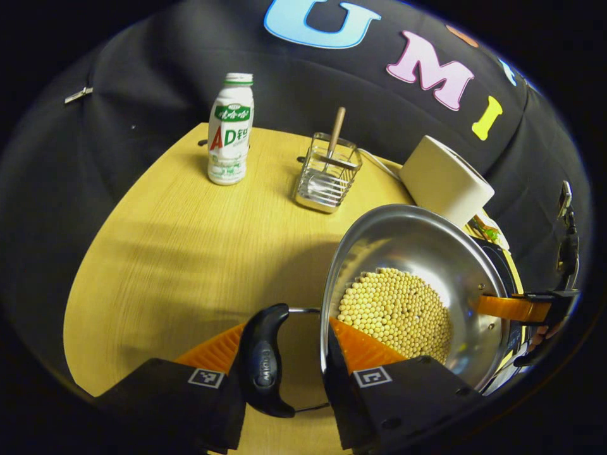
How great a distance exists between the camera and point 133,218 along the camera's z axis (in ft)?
0.658

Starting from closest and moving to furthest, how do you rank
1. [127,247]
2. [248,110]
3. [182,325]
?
[182,325] → [127,247] → [248,110]

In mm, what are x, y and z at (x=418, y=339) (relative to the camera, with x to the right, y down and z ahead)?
(137, 144, 172)

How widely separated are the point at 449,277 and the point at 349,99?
1.953ft

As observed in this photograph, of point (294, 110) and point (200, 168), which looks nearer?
point (200, 168)

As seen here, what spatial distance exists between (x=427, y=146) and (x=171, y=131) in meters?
0.731

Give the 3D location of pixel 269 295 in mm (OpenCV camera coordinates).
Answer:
(-36, 81, 200)

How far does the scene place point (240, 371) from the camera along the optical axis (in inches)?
2.77

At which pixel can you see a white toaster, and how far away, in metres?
[444, 180], 0.350 metres

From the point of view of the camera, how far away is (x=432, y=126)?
55.8 cm

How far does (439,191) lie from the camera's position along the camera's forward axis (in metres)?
0.365

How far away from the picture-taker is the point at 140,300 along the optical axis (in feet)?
0.467

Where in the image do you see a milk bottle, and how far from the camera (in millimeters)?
(230, 129), 228 millimeters

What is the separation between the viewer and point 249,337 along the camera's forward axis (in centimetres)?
9.4

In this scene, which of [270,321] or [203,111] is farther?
[203,111]

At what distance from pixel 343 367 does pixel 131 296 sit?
20.7 cm

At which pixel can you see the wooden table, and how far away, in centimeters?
[169, 253], 19.3 centimeters

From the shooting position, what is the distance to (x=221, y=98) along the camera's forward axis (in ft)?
0.646

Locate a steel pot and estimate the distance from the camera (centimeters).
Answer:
(410, 246), 23.2 centimeters

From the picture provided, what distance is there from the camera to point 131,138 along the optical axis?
414 millimetres

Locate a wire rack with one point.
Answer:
(325, 177)

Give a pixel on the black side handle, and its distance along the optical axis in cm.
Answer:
[263,360], 8.0 cm

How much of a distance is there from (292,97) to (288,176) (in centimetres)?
35.1
